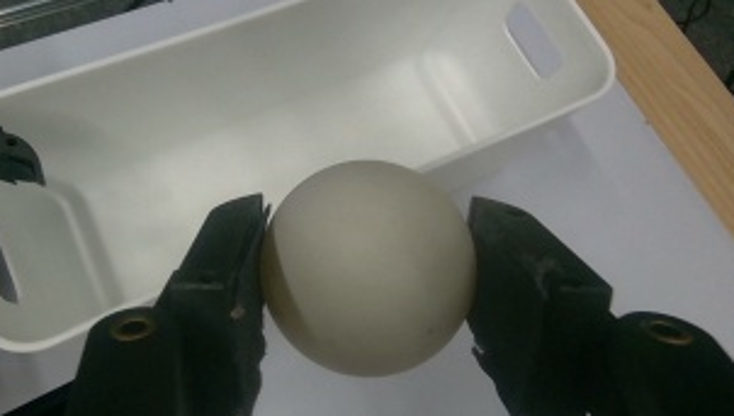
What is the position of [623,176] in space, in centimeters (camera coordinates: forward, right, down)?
(34.8, 15.9, -2.0)

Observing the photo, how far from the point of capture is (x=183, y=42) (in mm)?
210

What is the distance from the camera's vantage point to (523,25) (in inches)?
14.65

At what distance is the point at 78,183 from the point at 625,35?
15.21 inches

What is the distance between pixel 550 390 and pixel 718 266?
32.1 cm

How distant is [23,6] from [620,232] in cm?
118.2

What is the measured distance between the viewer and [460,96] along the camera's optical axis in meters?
0.334

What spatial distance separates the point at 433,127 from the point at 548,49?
10.9cm

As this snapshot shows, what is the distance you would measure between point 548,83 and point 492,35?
44 millimetres

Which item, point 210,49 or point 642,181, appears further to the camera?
point 642,181

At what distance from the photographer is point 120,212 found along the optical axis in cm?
27.3

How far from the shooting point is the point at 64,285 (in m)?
0.239

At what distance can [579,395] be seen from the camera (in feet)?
0.266

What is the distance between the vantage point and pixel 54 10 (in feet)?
3.449

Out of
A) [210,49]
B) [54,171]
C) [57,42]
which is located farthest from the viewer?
[57,42]

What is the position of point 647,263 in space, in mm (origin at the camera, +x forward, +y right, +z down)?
(332, 166, 33)

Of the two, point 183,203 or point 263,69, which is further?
point 183,203

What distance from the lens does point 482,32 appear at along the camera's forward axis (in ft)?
1.007

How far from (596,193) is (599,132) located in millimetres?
43

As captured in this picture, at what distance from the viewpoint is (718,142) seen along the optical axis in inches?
15.53

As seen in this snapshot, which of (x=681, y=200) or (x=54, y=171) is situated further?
(x=681, y=200)

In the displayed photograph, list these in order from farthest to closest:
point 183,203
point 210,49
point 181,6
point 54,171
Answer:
point 181,6, point 183,203, point 54,171, point 210,49

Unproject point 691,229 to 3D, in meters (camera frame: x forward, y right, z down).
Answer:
(0.347, 0.199, 0.014)
